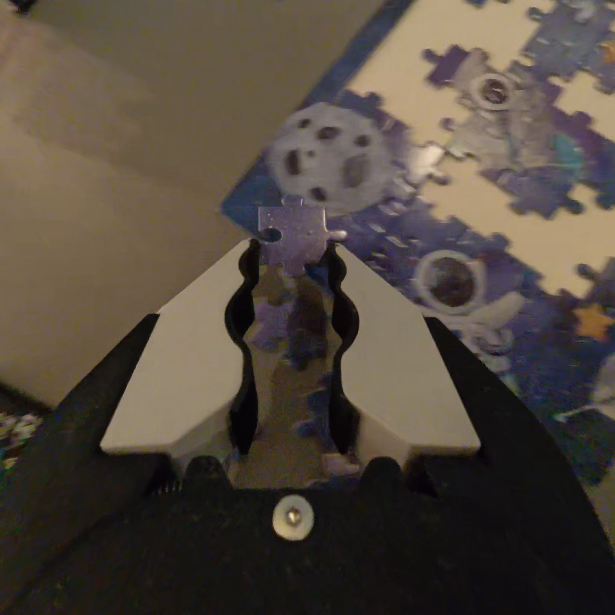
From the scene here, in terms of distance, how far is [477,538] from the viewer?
0.169ft

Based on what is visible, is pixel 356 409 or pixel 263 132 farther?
pixel 263 132

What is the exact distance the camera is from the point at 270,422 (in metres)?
0.166

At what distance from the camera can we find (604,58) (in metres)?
0.177

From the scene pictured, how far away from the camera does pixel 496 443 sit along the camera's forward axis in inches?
2.65

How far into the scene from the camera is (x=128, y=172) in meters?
0.175

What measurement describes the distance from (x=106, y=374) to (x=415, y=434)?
6.7 cm

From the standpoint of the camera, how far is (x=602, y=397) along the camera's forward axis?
166mm

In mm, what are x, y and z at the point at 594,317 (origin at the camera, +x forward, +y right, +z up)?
(168, 135, -3)

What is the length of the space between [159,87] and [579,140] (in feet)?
0.730

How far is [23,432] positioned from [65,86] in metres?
0.179

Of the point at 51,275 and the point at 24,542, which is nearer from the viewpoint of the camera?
the point at 24,542

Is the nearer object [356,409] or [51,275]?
[356,409]

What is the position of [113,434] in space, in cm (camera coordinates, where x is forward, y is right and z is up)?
(6.6, -3.7, -2.3)

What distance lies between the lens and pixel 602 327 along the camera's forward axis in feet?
0.550

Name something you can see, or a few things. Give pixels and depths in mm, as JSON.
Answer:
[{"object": "space puzzle board", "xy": [391, 75], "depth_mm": 178}]

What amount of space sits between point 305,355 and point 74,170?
156mm

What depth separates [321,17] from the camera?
0.180 meters
